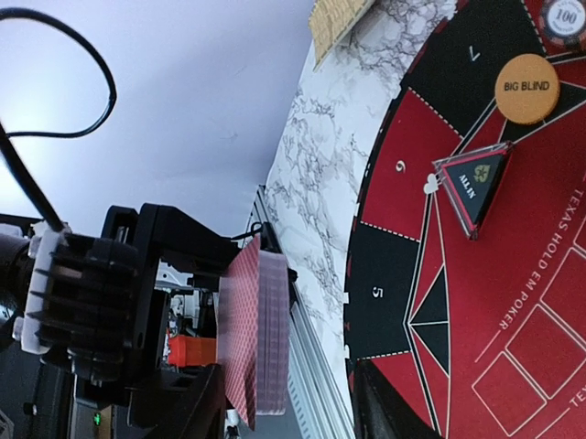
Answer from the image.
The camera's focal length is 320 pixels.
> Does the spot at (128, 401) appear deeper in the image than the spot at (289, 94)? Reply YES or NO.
NO.
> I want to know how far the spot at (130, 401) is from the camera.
11.3 cm.
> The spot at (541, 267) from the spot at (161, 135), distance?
61.5 cm.
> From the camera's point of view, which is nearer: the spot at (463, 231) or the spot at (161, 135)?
The spot at (463, 231).
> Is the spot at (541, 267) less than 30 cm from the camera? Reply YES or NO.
YES.
